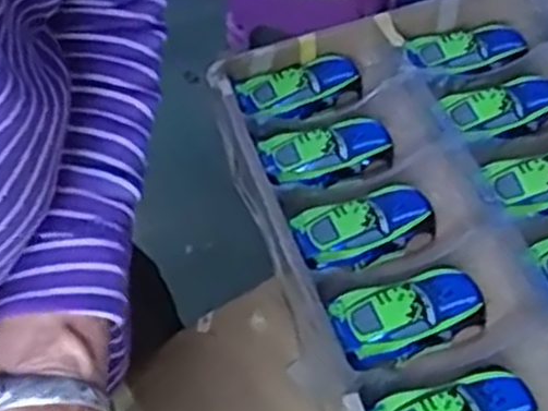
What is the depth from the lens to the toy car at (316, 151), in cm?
69.0
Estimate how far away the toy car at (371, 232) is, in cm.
63.8
